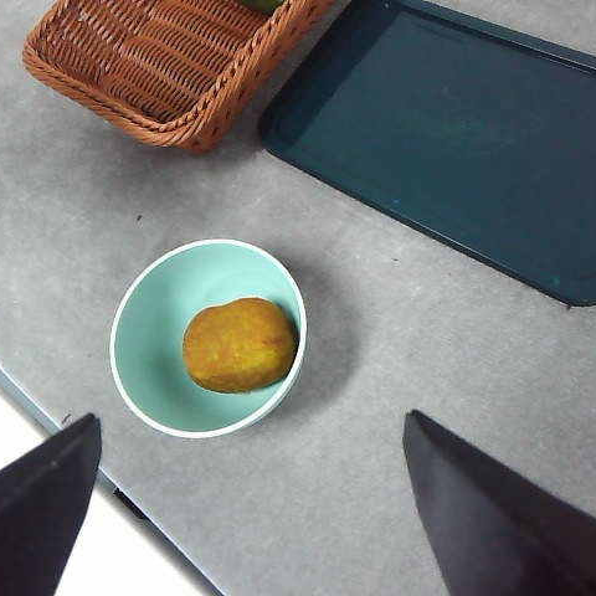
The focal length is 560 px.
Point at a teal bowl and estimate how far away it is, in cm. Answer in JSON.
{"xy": [205, 273], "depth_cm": 37.1}
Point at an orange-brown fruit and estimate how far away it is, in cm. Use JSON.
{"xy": [237, 348], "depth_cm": 32.5}
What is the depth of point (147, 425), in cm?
37.5
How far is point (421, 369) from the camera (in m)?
0.339
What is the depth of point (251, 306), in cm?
33.9
